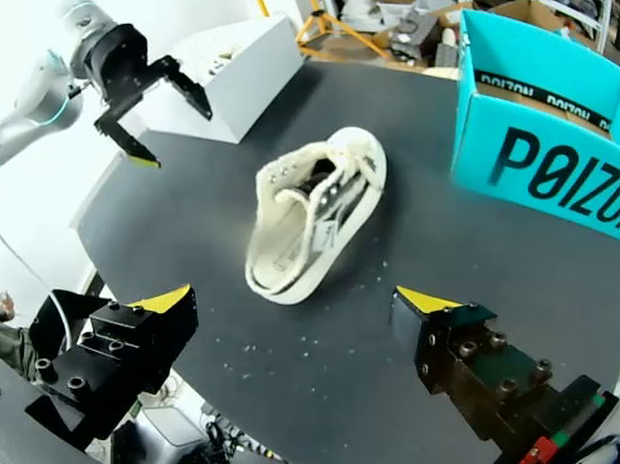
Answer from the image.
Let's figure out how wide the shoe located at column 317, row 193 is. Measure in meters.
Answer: 0.135 m
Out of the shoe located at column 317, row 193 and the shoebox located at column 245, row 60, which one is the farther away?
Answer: the shoebox
